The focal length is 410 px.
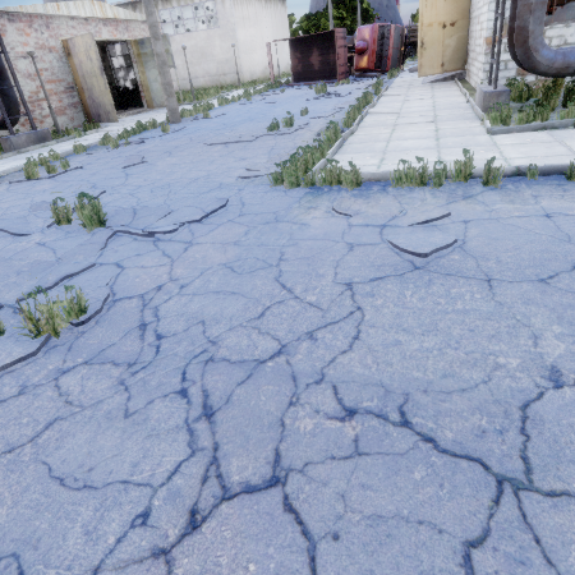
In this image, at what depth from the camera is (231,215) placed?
577 centimetres

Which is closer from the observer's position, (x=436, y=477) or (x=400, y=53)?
(x=436, y=477)

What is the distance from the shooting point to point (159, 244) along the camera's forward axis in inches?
202

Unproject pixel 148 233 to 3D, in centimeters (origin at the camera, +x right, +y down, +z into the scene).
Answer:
(-189, -75, 553)

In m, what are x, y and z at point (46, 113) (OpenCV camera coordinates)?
(-11.22, -8.16, 18.64)

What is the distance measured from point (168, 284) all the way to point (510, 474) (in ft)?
10.7

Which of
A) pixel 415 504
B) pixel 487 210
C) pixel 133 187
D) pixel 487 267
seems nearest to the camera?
pixel 415 504

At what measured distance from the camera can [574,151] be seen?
254 inches

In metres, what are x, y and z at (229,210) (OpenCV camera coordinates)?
(-0.86, -1.15, 5.98)

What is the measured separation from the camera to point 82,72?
19.3 m

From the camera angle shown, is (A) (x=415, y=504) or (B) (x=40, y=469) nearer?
(A) (x=415, y=504)

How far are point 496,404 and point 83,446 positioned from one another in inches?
94.5

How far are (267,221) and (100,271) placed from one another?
2114 mm

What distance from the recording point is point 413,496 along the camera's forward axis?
196 cm

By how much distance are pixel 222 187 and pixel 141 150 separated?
617cm

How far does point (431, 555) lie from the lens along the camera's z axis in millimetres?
1740

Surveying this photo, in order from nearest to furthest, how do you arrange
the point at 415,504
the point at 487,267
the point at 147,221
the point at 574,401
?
the point at 415,504
the point at 574,401
the point at 487,267
the point at 147,221

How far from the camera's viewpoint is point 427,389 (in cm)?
252

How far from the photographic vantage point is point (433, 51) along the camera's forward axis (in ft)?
57.4

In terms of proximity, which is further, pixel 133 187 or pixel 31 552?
pixel 133 187

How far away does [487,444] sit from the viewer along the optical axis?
2.15 meters

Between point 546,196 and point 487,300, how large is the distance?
2.66 m

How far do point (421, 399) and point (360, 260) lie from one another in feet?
6.19
